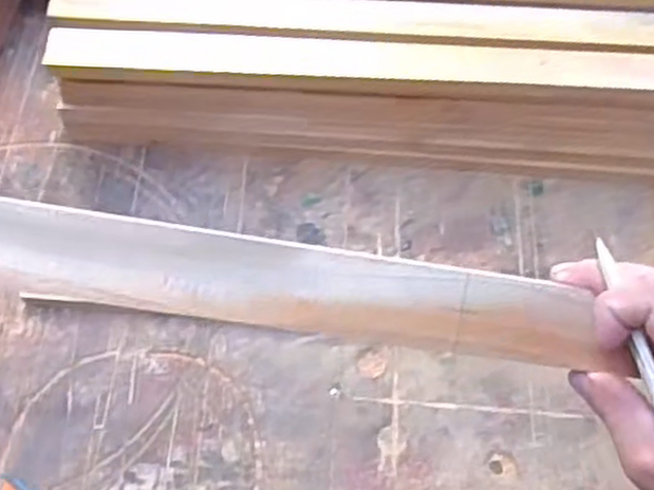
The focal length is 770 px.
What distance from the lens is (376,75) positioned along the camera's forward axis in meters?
0.73

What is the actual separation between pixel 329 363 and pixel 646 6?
0.45 meters

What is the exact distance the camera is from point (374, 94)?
0.74m

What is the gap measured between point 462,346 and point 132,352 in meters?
0.39

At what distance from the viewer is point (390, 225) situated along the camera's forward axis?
746 millimetres

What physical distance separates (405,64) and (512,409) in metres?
0.33

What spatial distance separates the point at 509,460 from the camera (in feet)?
2.14

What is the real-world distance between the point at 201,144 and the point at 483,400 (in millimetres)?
374

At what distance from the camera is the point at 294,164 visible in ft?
2.54

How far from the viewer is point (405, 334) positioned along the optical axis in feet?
1.23

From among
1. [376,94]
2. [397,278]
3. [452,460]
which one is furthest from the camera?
[376,94]

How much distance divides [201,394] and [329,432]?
0.11m

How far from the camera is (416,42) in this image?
2.448ft

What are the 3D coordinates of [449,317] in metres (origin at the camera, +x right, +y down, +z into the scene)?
(0.059, 0.035, 0.373)

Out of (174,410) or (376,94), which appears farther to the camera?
(376,94)

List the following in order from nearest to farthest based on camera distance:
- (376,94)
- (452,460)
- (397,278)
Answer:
(397,278) < (452,460) < (376,94)

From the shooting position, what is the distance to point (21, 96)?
2.670 feet

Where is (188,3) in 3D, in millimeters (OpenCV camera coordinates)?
(-140, -243, 763)

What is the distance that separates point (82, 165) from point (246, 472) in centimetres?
35.1

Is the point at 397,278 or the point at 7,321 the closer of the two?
the point at 397,278

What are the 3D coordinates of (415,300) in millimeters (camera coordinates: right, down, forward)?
(42, 26, 372)

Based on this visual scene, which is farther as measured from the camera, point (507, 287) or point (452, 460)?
point (452, 460)

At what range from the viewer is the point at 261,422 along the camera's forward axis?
2.149 feet
